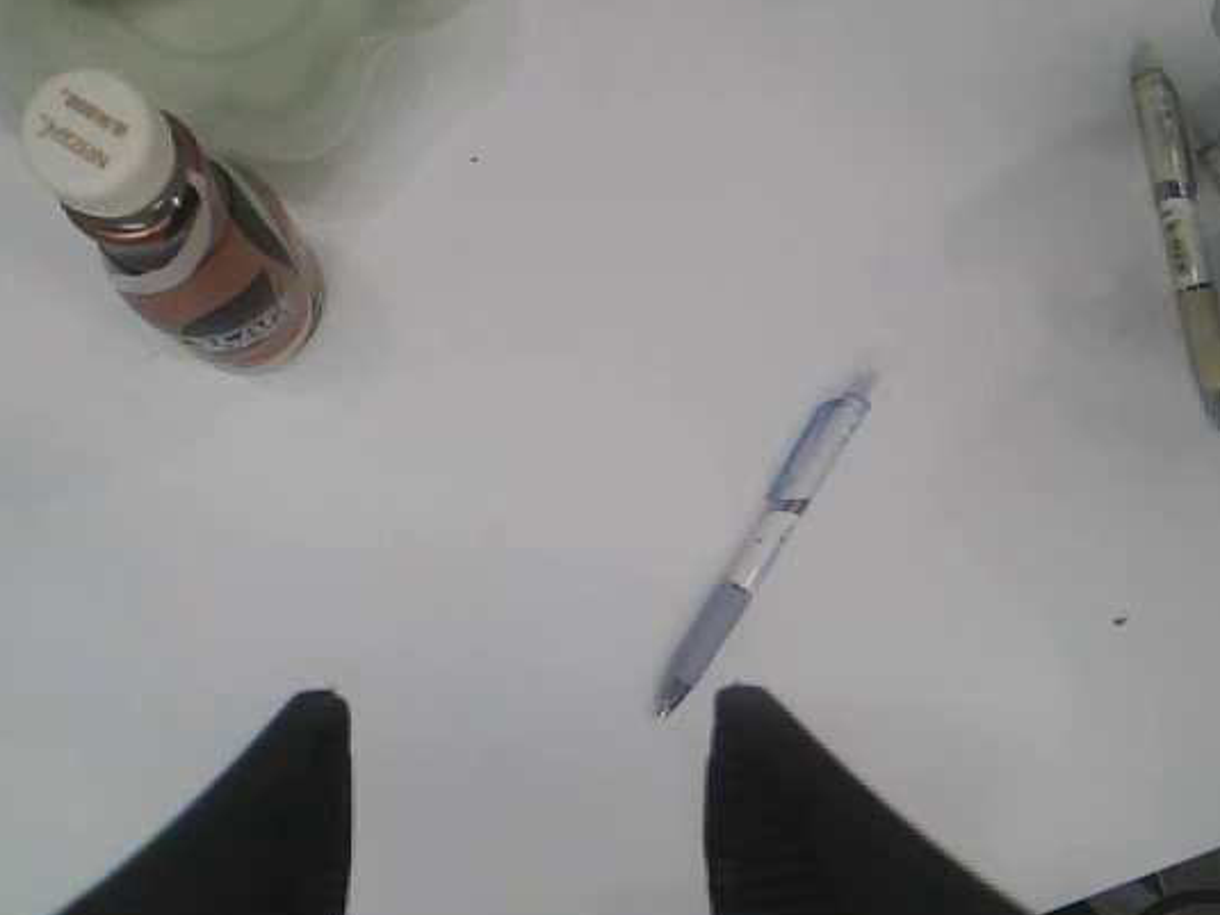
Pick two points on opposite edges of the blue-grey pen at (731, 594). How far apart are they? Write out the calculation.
Real size ~ 13.7 cm
Opposite edges: (659, 714), (852, 393)
Size in the image = sqrt((852 - 659)**2 + (714 - 393)**2) = 375 px
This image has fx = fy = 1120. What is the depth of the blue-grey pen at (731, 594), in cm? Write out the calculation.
Depth = focal length * real size / size in the image = 1120 * 13.7 / 375 = 40.9 cm
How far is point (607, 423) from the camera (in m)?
0.42
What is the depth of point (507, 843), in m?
0.41
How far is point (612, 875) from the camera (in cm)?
40.7
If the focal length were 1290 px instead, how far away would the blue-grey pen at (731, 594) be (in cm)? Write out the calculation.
Depth = focal length * real size / size in the image = 1290 * 13.7 / 375 = 47.1 cm
